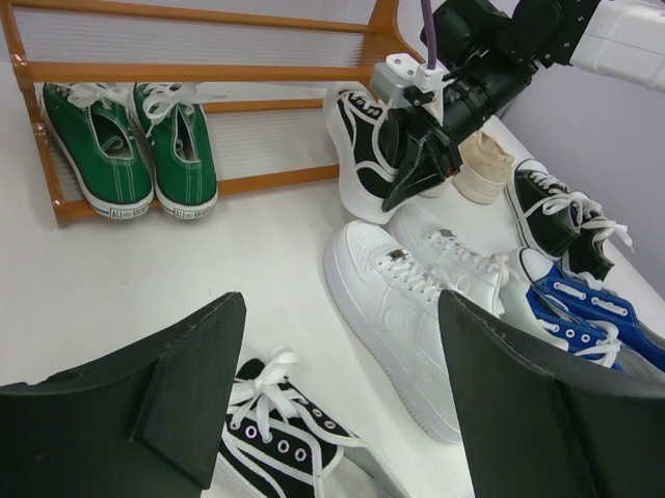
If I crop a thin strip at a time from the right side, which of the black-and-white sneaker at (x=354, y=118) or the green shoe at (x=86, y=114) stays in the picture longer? the green shoe
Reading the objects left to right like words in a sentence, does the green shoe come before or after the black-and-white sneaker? before
